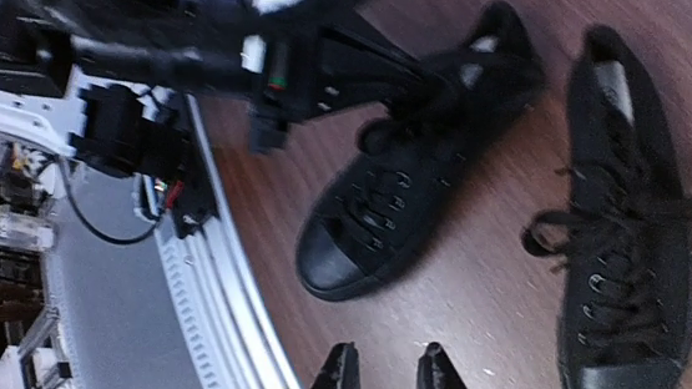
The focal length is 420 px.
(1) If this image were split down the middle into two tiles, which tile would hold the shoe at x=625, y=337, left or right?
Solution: right
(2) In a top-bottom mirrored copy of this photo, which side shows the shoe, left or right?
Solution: right
